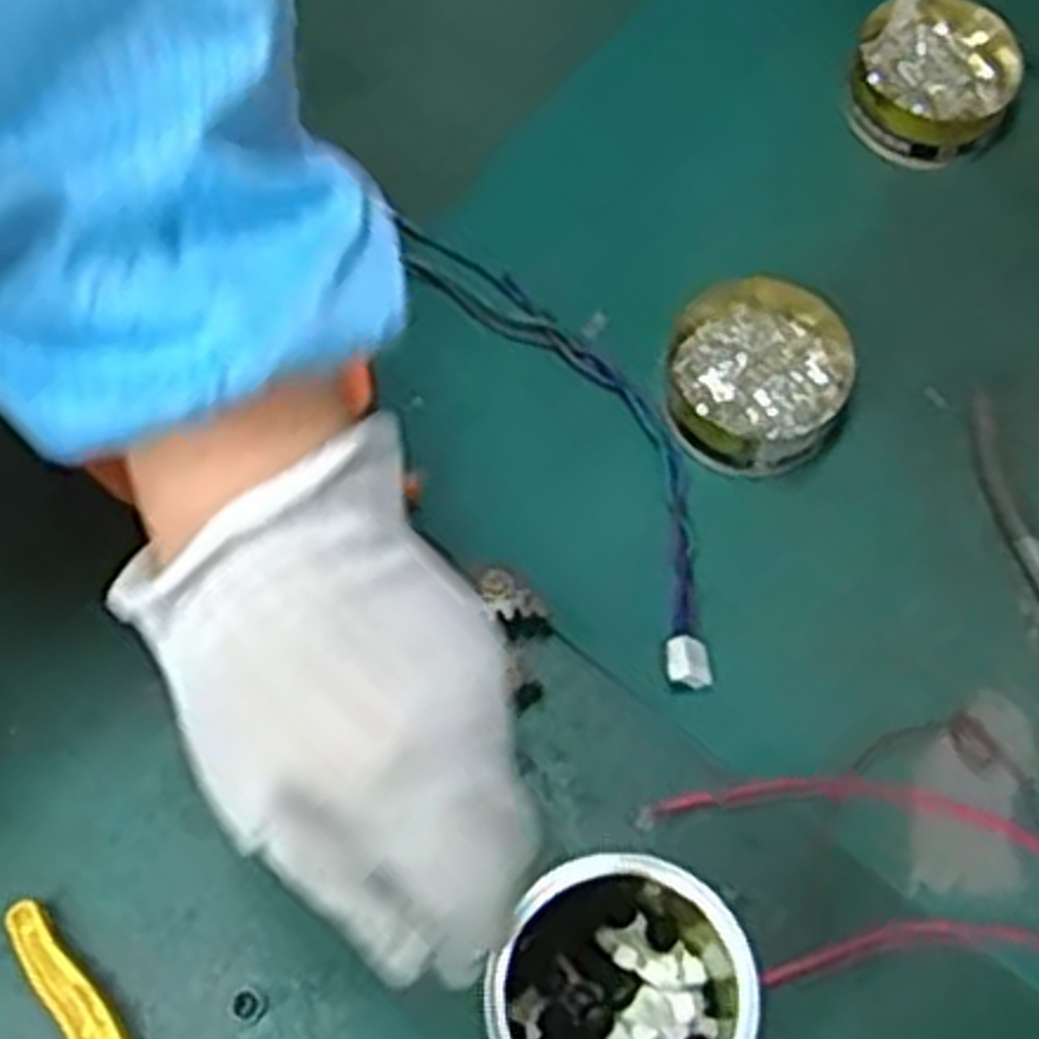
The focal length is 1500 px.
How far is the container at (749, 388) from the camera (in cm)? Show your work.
Edges: (760, 274), (760, 476)
Physical size ≈ 7.4 cm
Size in pixels = 476 - 274 = 202 px
Distance from the camera = focal length × physical size / size in pixels = 1500 × 7.4 / 202 = 55.0 cm
